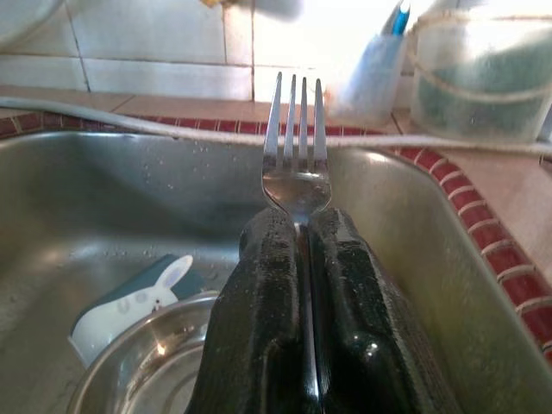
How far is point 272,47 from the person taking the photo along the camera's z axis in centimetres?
35.1

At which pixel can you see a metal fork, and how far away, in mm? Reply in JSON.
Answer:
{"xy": [297, 187], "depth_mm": 118}

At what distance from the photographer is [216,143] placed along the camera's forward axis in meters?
0.313

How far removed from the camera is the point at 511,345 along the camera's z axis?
159 millimetres

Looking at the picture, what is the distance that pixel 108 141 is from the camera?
0.325m

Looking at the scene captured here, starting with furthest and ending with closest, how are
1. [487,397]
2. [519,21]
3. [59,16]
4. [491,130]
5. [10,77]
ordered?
1. [10,77]
2. [59,16]
3. [491,130]
4. [519,21]
5. [487,397]

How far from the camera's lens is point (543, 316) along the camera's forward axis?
151mm

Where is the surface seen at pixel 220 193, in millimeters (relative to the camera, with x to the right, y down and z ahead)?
(-54, -9, 341)

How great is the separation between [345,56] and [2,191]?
32.4 cm

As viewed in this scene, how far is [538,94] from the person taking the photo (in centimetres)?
25.1

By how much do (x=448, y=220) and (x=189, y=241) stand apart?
0.824 feet

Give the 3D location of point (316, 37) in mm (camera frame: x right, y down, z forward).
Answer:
(40, -164, 342)

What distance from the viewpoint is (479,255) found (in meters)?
0.192

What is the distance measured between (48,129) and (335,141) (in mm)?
264

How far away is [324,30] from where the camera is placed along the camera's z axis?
1.108ft

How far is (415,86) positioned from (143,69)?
276mm

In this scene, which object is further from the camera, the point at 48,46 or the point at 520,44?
the point at 48,46

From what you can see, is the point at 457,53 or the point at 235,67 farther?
the point at 235,67
